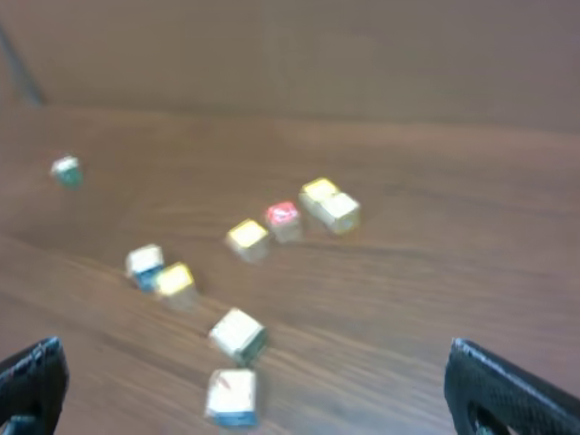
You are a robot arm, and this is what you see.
Input: is pixel [409, 32] more distant from the lens than pixel [254, 143]
Return JSON.
Output: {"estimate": false}
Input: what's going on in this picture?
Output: a handful of small colored cubes are scattered across a brown wood-look surface, with dark gripper fingers poking in at the bottom corners.
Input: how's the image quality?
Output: pretty blurry and a bit dim
Input: Pixel [413, 135] and the plain brown backdrop at [355, 48]: distance? [mm] Return JSON.
Output: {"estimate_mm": 147}
Input: Depth reading at pixel [554, 394]? [mm] Return JSON.
Output: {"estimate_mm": 70}
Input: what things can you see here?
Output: small cubes, a brown surface, a plain backdrop, gripper fingers
Input: How far does the plain brown backdrop at [355, 48] lie from the point of view of this shot? [mm] Return JSON.
Output: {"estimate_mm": 556}
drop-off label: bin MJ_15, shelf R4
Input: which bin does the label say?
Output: the label says bin MJ_15.
